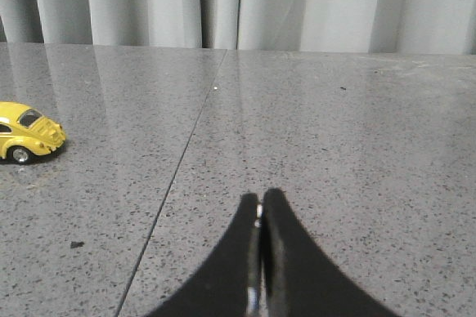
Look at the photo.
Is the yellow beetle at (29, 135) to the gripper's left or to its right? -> left
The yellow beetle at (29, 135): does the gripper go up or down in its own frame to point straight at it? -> down
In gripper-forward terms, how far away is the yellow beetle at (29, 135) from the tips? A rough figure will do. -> 20 cm
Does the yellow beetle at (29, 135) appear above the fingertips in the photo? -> yes
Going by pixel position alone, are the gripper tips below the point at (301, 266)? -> no
